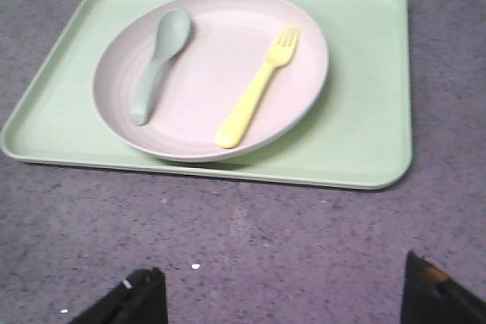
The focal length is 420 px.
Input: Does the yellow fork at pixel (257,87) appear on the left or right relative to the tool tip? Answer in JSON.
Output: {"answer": "left"}
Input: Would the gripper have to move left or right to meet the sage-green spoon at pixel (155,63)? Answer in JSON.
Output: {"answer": "left"}
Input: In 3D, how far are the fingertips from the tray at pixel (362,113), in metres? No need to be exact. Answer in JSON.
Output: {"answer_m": 0.29}
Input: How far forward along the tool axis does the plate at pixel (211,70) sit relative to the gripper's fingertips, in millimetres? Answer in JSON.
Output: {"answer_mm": 352}
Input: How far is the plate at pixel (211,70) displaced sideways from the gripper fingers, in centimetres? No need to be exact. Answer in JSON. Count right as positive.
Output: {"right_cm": -7}
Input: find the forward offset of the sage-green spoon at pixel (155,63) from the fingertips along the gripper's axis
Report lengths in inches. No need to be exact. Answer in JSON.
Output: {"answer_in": 14}
